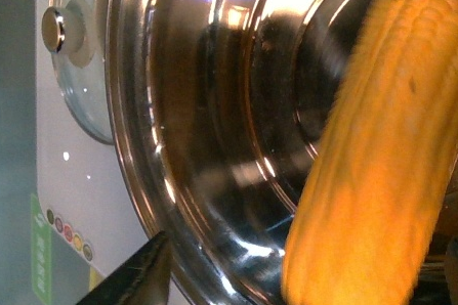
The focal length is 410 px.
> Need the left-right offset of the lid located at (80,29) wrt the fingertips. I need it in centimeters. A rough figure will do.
Looks like 20 centimeters to the left.
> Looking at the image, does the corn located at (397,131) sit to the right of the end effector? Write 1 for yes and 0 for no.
1
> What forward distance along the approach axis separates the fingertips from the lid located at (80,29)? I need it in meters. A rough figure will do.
Still 0.34 meters.
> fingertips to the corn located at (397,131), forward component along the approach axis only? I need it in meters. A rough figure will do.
The corn located at (397,131) is 0.05 meters ahead.
